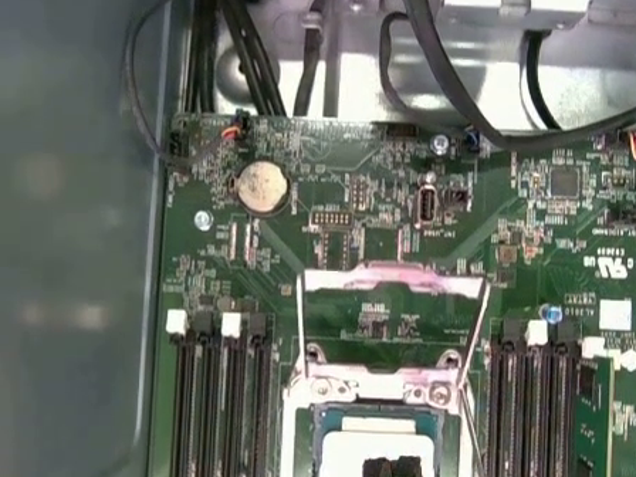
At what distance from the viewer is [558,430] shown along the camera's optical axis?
0.213 meters

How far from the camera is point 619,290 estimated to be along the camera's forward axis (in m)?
0.221

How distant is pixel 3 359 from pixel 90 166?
6.5 cm

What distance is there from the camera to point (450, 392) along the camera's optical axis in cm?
21.5

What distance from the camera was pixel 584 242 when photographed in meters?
0.224

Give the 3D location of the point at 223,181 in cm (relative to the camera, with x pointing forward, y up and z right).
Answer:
(23.6, 2.4, -3.8)

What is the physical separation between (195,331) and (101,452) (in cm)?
5.3

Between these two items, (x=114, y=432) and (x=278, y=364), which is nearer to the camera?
(x=114, y=432)

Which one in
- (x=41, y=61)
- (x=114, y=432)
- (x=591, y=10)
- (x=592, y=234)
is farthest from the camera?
(x=591, y=10)

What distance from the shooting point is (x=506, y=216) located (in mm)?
227

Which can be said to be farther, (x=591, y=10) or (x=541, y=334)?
(x=591, y=10)

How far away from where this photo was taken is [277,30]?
0.843 feet

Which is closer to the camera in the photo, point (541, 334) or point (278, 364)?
point (541, 334)

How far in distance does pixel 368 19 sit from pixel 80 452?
0.668ft

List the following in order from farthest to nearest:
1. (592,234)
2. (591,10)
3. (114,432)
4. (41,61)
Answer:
(591,10) > (592,234) > (114,432) > (41,61)

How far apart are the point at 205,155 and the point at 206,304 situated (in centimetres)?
6.0

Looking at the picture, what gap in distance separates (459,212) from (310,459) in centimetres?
11.6

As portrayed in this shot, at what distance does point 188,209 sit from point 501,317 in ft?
0.444

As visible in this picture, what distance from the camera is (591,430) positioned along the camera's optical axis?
7.80 inches

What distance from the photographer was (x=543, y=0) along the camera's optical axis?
0.149 metres

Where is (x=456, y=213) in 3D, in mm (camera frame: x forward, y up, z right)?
(228, 10, 57)

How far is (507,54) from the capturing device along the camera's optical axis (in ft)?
0.805

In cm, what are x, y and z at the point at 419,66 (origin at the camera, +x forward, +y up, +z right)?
(24.8, 7.6, 4.5)
